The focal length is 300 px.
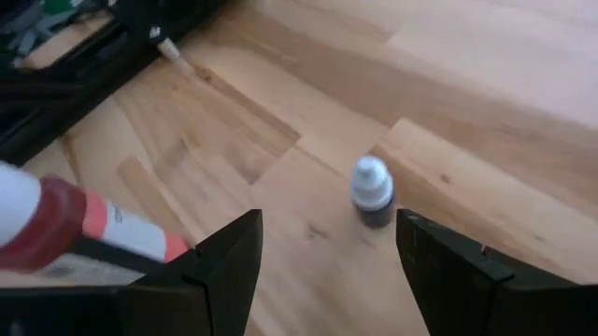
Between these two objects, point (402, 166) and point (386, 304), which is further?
point (402, 166)

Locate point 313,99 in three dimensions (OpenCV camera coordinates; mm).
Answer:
(6, -45, 198)

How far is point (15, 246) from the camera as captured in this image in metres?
0.093

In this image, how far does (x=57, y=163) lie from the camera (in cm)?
23.7

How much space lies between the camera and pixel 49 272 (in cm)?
10.5

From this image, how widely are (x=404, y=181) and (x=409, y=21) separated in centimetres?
12.5

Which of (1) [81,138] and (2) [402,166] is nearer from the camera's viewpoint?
(2) [402,166]

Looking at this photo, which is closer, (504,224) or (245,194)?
(504,224)

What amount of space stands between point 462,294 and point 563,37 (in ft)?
0.605

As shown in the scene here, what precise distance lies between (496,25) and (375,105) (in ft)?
0.308

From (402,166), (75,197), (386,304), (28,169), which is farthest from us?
(28,169)

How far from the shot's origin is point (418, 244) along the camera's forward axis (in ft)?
0.288

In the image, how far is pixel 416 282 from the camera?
90 mm

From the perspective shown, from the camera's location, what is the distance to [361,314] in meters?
0.130

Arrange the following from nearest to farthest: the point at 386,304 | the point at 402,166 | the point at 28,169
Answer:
1. the point at 386,304
2. the point at 402,166
3. the point at 28,169

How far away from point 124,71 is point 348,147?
21.3 cm

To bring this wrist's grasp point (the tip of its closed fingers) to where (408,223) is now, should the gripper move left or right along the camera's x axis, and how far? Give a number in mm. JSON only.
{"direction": "right", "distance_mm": 22}

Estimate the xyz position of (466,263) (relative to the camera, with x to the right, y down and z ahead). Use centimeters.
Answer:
(3.6, 2.1, 6.7)

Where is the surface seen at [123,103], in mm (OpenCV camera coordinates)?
(-152, -55, 254)

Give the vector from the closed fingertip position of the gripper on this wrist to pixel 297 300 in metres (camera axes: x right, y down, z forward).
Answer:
(-0.013, 0.043, 0.031)

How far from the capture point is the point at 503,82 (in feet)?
0.550

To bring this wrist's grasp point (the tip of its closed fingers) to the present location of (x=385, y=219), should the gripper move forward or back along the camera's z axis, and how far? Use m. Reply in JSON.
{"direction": "forward", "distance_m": 0.038}

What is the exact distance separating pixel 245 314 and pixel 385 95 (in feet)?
0.483

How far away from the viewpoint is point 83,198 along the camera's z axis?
0.112 m

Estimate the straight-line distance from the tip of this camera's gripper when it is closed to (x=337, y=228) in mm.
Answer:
45

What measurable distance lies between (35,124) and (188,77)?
12.8 centimetres

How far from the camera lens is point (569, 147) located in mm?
142
